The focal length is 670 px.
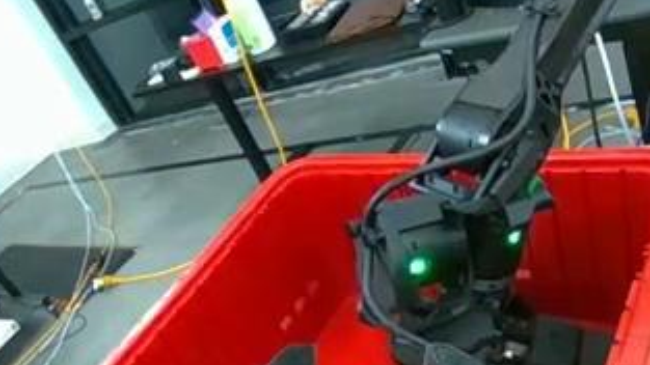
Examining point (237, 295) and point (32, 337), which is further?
point (32, 337)

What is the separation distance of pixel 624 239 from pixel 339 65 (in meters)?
3.804

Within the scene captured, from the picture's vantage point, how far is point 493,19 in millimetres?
1218

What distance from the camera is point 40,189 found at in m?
5.107

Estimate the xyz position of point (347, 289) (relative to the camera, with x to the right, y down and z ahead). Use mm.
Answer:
(29, 142, 879)

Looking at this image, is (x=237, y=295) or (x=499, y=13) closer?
(x=237, y=295)

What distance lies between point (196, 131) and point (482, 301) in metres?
4.318

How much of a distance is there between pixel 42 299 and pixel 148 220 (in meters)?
0.720

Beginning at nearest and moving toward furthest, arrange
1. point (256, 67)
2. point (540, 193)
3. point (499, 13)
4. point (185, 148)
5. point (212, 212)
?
point (540, 193)
point (499, 13)
point (256, 67)
point (212, 212)
point (185, 148)

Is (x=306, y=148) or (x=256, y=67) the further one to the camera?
(x=306, y=148)

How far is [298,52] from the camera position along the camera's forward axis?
2.437 metres

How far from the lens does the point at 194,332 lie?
2.213ft

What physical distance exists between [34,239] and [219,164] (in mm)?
1339

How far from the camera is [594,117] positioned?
3.799 ft

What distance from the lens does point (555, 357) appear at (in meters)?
0.536

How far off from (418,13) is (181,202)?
2.055 meters

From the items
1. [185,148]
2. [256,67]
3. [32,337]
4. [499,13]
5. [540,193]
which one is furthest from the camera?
[185,148]

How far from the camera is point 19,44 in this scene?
4.986m

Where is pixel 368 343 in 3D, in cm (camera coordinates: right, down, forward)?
(5.3, 19.7, 80.6)

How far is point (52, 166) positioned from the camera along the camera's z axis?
17.909 ft

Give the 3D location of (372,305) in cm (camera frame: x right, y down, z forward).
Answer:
(3.9, 10.3, 55.3)

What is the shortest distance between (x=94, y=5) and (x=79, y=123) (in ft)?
2.949

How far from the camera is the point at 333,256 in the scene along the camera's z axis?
2.789ft
